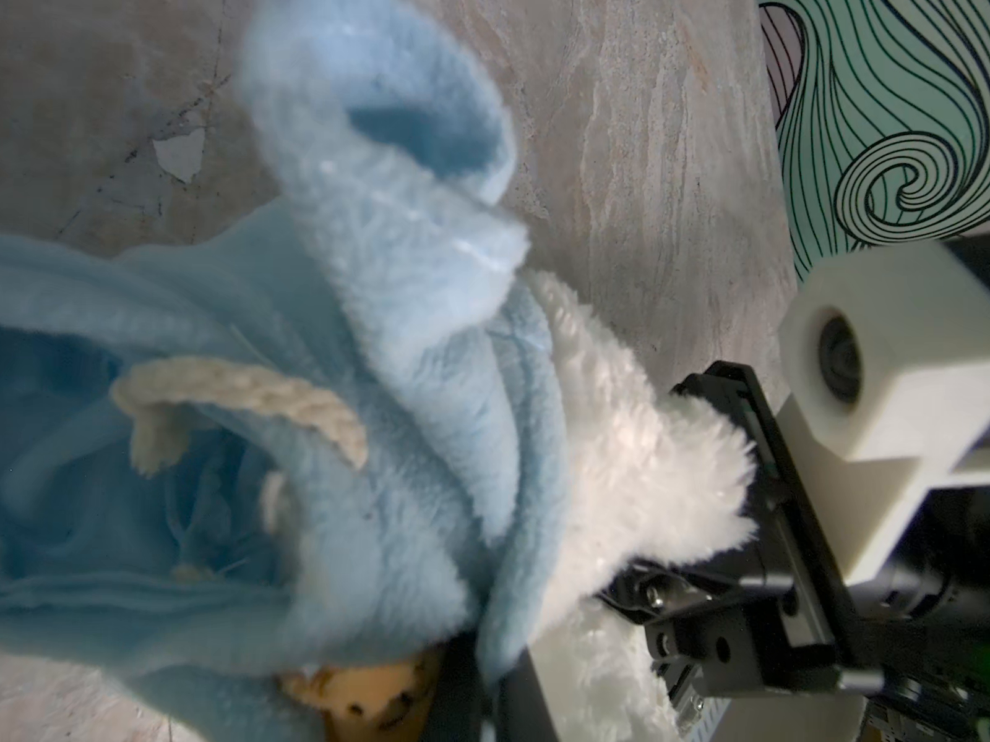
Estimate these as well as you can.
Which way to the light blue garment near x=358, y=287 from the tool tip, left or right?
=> left
